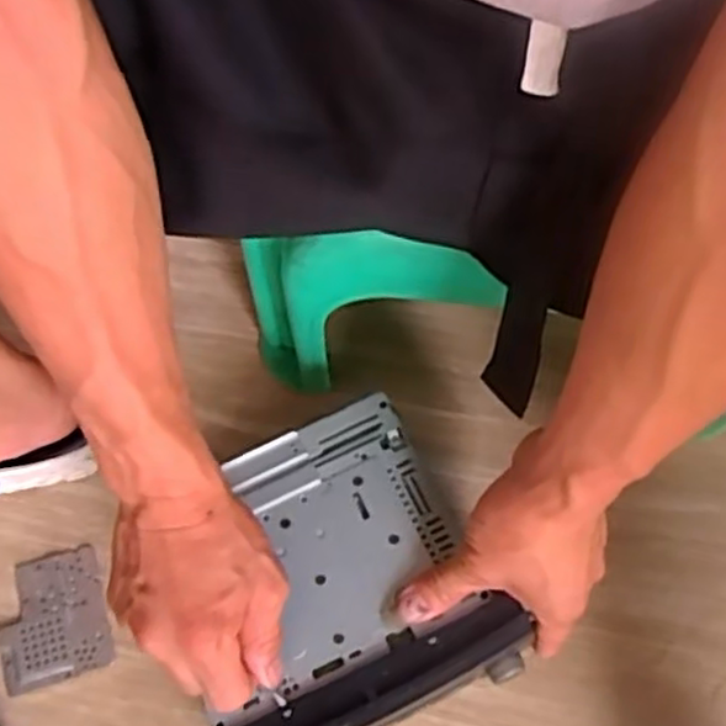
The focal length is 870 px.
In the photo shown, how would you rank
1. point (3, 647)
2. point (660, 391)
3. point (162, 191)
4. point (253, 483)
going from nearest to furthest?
point (660, 391) → point (162, 191) → point (253, 483) → point (3, 647)

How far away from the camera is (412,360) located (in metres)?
0.652

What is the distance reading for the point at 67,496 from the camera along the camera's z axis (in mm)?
647

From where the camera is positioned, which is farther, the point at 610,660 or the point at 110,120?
the point at 610,660

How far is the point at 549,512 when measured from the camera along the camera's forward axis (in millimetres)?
403

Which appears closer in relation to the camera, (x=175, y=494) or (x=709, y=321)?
(x=709, y=321)

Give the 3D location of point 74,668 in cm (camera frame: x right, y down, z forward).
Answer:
(-19.9, 21.1, 58.5)

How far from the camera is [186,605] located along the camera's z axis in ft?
1.370

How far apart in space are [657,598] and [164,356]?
37.9cm

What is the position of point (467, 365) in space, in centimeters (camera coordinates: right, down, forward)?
(7.7, 0.3, 64.0)

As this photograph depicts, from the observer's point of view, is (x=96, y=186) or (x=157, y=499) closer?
(x=96, y=186)

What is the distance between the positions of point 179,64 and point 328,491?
25.8cm

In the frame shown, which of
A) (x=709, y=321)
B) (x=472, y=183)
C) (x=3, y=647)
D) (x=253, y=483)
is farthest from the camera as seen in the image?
(x=3, y=647)

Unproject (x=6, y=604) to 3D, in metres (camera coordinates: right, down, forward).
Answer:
(-0.254, 0.173, 0.611)

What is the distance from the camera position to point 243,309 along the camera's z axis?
0.694m

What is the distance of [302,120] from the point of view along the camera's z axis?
364 mm

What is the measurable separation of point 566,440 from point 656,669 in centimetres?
27.2

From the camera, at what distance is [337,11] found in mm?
341

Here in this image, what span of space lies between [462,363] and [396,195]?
0.291 meters

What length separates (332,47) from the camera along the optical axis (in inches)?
13.70

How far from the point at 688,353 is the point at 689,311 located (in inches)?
0.73

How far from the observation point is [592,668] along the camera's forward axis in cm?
56.0

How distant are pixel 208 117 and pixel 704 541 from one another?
1.437ft
